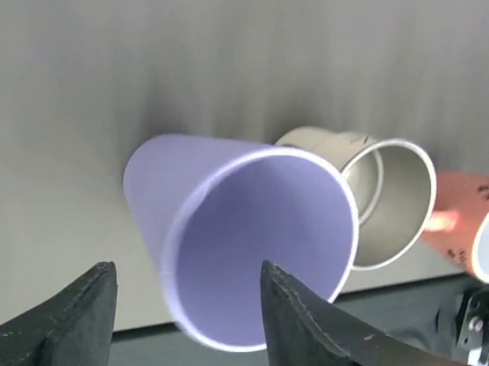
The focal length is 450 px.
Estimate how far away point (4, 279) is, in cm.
27.9
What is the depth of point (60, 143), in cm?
26.3
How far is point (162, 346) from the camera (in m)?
0.334
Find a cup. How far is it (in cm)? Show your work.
Location: (388, 173)
Edge pixels: (342, 133), (411, 244)
Apparent span = sqrt((411 - 342)^2 + (244 - 133)^2) = 131 px
Real span: about 8.0 cm
Depth = focal length * real span / apparent span = 450 * 8.0 / 131 = 27.5 cm
